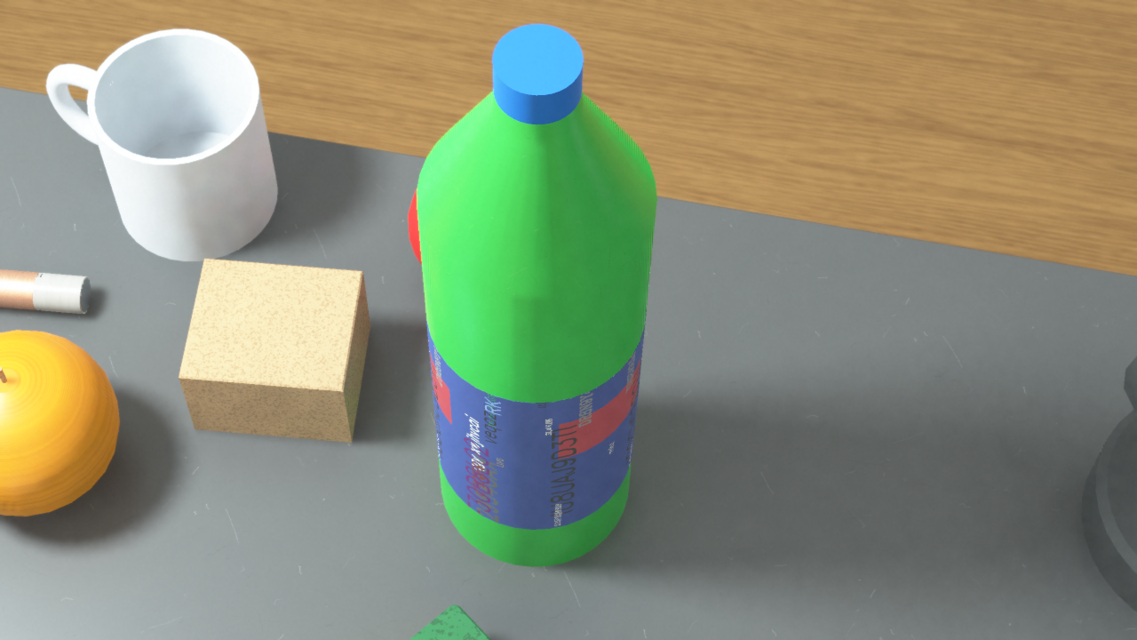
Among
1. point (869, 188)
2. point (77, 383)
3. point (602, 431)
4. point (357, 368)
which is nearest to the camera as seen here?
point (602, 431)

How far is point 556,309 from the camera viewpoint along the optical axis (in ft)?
2.29

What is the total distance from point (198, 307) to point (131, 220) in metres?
0.09

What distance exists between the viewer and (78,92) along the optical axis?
2153 mm

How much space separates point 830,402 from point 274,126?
130.3 cm

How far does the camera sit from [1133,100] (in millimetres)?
2173

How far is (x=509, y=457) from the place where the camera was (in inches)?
31.44

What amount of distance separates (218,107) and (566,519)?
0.30 m

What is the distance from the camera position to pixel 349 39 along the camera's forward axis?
219.9 cm

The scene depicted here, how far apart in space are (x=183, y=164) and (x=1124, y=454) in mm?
451

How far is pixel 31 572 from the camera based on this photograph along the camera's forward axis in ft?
2.90

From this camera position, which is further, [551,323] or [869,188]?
[869,188]

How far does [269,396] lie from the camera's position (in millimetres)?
887

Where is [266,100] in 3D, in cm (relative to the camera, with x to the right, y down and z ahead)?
(-33.4, -24.3, 215.3)

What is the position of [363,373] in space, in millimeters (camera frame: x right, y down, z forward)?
(-99, 26, 940)

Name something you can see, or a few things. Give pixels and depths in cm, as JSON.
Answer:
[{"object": "mug", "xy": [176, 119], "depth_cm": 99.5}]

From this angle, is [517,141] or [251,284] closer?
[517,141]

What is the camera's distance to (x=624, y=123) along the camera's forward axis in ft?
7.04
